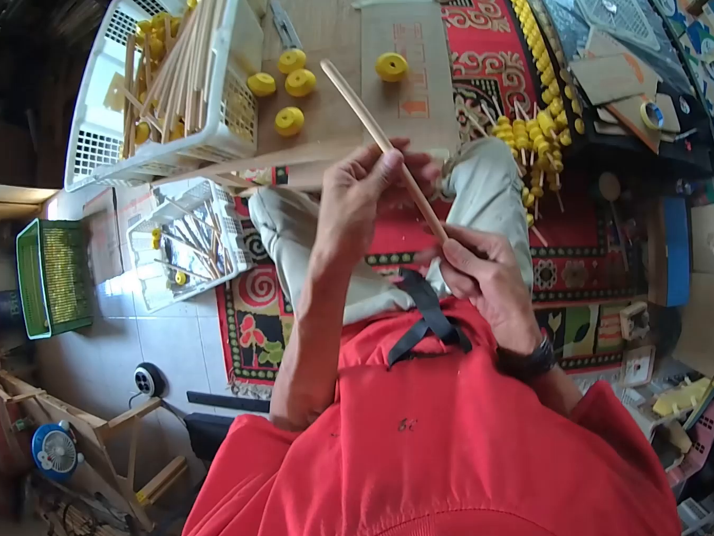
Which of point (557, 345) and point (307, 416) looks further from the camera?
point (557, 345)

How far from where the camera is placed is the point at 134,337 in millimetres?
1302

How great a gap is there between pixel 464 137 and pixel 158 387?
164.2 cm

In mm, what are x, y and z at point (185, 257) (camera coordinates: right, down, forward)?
(-648, -46, 1108)

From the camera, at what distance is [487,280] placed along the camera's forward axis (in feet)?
0.966

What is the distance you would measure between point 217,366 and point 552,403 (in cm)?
121.0

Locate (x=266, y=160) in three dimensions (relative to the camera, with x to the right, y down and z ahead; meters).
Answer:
(-0.143, -0.172, 0.485)

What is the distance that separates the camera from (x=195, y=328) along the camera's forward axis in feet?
3.988

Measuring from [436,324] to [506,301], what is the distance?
0.149 m

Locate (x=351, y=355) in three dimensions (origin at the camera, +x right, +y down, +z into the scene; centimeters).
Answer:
(-0.8, 12.9, 47.0)

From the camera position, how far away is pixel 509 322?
30.6 centimetres

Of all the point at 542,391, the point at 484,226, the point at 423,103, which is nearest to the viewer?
the point at 542,391

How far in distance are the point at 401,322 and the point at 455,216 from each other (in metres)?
0.227

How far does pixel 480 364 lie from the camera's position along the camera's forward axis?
0.298 meters

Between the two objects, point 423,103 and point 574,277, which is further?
point 574,277

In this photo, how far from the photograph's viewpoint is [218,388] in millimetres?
1188

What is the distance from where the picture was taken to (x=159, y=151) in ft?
1.081

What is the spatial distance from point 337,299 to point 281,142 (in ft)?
0.968

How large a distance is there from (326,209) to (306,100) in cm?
28.1

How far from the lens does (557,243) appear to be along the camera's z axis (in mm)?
943

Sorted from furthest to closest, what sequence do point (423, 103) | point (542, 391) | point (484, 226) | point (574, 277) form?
point (574, 277), point (484, 226), point (423, 103), point (542, 391)

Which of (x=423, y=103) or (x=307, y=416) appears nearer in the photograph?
(x=307, y=416)

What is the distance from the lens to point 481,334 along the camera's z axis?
42.2cm
